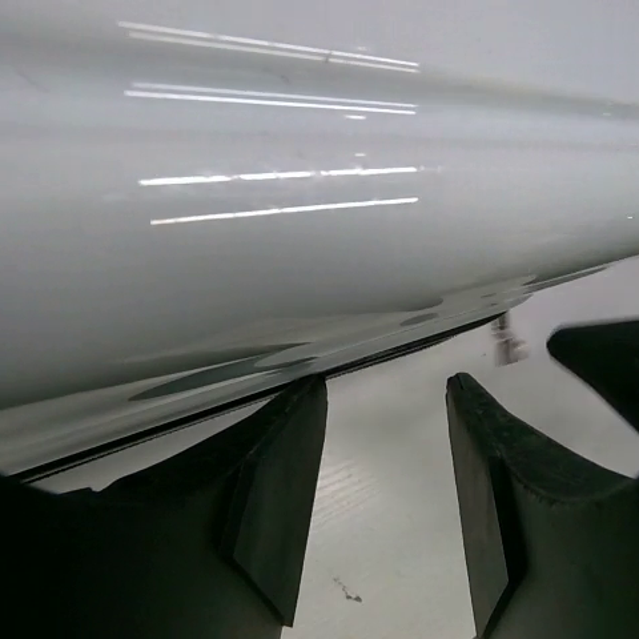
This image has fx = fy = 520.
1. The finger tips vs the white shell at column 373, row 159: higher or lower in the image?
lower
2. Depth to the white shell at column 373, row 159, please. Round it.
0.07 m
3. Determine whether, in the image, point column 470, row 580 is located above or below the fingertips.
below
